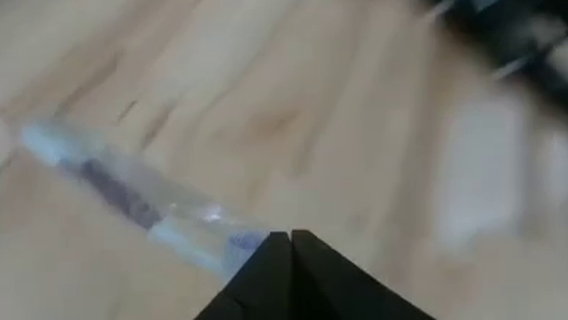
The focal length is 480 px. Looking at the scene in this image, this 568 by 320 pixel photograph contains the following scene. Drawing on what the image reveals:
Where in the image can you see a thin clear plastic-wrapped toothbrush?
[129, 195]

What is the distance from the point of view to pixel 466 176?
0.44 metres

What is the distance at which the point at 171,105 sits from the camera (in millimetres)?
310

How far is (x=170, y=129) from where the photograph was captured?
0.30 m

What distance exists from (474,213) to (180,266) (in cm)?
27.2

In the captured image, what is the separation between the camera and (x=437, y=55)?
509 millimetres

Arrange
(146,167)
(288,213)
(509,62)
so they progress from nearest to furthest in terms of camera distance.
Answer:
(146,167) → (288,213) → (509,62)

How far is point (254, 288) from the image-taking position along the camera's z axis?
0.07 m

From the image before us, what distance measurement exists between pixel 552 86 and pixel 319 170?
373 millimetres

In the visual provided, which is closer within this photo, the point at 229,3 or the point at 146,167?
the point at 146,167

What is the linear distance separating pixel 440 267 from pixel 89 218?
0.26 metres

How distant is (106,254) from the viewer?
0.808 feet

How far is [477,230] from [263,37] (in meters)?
0.24

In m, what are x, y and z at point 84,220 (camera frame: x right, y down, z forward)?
(-0.107, 0.032, 0.248)

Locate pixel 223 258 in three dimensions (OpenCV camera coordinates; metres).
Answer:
(-0.036, 0.058, 0.281)

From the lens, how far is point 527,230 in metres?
0.45

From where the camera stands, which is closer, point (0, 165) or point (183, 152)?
point (0, 165)

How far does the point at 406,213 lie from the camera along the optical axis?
0.38 meters
